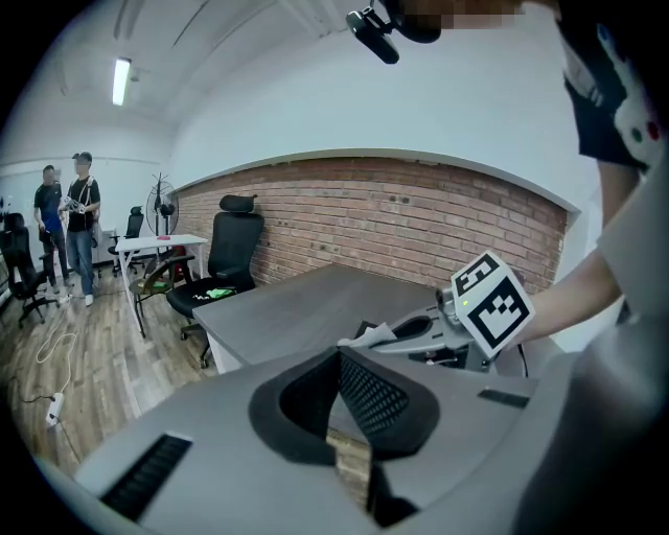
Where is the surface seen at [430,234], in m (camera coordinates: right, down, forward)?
(0.519, -0.178, 0.775)

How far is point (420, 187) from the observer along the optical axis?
0.750 meters

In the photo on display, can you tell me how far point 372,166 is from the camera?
32.77 inches

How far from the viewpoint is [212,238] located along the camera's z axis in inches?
46.69

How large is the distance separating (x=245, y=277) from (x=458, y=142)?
1542 mm

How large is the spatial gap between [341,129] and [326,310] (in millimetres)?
959

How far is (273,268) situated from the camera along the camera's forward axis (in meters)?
1.283

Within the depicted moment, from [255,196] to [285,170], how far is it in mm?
322

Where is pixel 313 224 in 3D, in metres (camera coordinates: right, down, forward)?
(-0.149, -0.298, 1.060)

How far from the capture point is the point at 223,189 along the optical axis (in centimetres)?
147.3

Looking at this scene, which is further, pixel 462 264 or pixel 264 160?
pixel 264 160

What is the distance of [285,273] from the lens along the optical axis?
1.233 m

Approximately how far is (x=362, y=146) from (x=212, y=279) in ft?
4.747

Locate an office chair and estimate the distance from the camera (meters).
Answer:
(225, 261), 1.154 meters

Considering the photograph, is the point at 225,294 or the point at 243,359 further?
the point at 225,294

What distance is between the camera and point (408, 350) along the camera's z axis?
0.532 ft

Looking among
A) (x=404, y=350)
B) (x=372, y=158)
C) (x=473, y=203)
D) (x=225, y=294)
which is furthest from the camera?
(x=225, y=294)

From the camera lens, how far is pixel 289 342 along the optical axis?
29.7 centimetres

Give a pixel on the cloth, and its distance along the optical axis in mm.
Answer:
[373,335], 199 mm
